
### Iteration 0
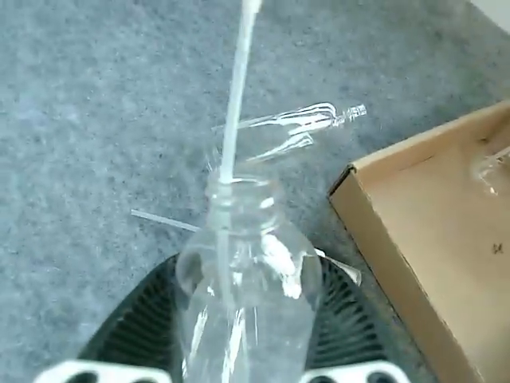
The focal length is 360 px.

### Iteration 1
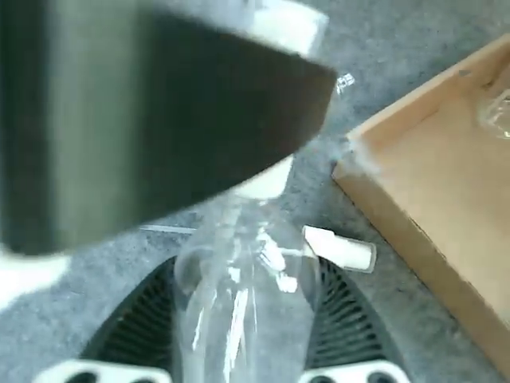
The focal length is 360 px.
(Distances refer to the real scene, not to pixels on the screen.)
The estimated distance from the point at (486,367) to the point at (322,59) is 0.22 m.
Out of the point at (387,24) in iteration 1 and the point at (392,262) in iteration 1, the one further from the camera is the point at (387,24) in iteration 1.
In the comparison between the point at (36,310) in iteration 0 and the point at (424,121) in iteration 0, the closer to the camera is the point at (36,310) in iteration 0.
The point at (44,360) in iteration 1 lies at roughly 0.18 m from the camera.
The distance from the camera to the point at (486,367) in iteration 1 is 0.18 m.
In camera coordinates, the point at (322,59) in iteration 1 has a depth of 0.28 m.
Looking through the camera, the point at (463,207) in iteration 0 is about 0.25 m away.
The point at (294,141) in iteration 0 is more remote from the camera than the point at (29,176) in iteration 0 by 0.04 m.
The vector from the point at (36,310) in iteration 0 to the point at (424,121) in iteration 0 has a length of 0.29 m.
